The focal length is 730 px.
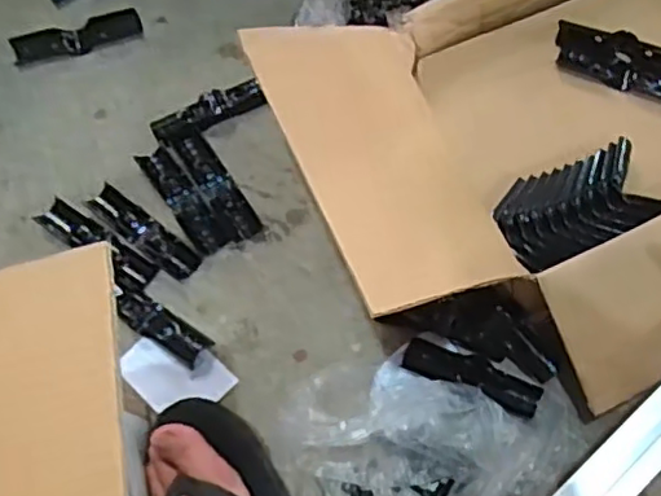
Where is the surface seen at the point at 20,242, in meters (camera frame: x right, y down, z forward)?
(-0.285, -0.003, 0.816)

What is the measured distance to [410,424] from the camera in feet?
2.027

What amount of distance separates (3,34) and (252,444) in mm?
541

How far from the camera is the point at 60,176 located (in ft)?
2.754

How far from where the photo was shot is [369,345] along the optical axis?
0.696m

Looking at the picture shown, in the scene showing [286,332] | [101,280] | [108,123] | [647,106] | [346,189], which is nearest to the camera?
[101,280]

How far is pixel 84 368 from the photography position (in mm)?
432

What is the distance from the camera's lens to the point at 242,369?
2.367ft

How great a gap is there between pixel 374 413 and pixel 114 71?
492 mm

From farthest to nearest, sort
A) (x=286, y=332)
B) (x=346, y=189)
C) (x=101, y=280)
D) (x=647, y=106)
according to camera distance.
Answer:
(x=286, y=332), (x=647, y=106), (x=346, y=189), (x=101, y=280)

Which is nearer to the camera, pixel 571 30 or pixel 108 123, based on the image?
pixel 571 30

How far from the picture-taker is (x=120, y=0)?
35.71 inches

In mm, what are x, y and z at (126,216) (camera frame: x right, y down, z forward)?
(-189, -29, 804)

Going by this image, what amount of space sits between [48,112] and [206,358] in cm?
32.9

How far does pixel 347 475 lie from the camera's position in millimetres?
655

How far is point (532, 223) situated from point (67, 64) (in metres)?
0.554

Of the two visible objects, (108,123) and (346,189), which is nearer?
(346,189)

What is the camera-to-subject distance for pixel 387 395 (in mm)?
615

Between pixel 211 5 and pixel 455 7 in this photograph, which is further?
pixel 211 5

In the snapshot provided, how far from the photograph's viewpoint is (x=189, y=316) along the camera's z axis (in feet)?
2.445

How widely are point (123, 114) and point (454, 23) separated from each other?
0.368m

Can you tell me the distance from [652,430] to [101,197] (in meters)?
0.586

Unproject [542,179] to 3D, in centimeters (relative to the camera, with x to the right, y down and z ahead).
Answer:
(18.2, -5.9, 60.2)
